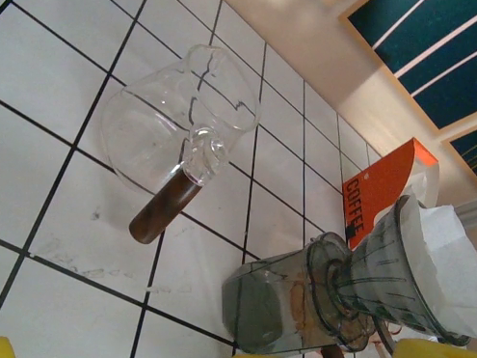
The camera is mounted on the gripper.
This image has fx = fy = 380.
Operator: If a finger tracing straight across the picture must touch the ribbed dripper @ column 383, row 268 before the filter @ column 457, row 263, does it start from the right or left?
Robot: left
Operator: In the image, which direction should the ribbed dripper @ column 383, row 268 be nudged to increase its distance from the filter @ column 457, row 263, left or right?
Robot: left
